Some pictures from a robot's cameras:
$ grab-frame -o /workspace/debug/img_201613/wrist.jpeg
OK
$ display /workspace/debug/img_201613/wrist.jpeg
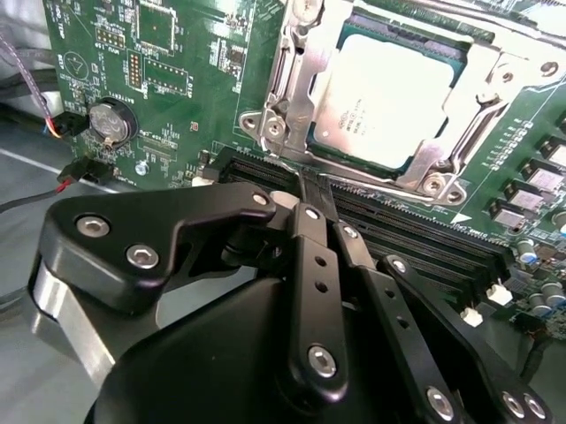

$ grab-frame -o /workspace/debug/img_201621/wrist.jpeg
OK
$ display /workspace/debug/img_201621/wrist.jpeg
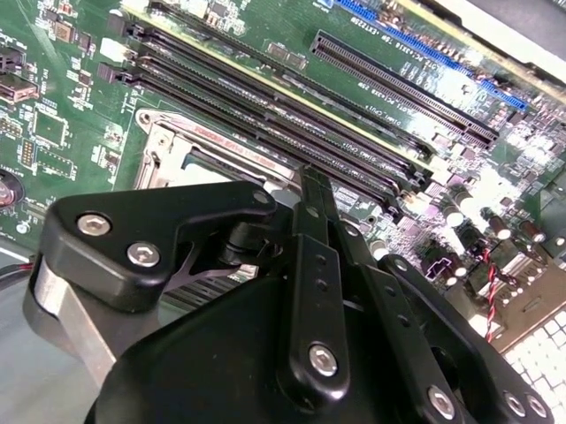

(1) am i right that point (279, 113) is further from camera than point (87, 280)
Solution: yes
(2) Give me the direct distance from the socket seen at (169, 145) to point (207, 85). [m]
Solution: 0.036 meters
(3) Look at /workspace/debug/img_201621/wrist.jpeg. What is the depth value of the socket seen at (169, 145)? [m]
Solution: 0.172 meters
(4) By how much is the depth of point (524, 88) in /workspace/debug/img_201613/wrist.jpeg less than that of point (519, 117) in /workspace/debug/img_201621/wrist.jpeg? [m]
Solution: 0.035 meters
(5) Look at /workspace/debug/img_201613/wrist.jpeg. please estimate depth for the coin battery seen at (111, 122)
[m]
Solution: 0.165 meters
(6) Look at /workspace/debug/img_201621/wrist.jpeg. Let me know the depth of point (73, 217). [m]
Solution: 0.072 meters
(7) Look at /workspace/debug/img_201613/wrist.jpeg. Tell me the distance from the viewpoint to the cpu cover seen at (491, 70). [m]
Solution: 0.113 meters
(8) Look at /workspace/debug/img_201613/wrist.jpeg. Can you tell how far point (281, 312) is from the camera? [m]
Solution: 0.079 meters
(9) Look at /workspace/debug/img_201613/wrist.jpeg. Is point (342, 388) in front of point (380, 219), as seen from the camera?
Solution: yes
